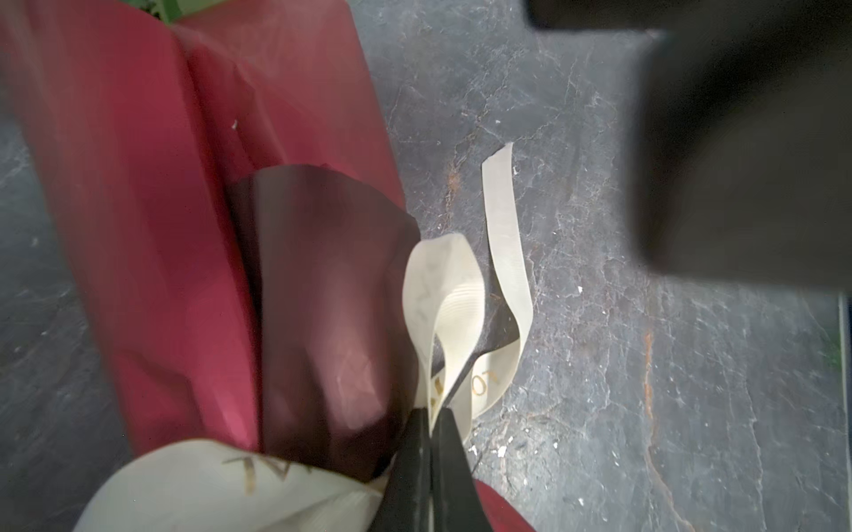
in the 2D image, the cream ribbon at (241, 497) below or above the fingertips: below
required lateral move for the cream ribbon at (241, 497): left
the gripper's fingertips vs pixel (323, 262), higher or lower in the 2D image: lower
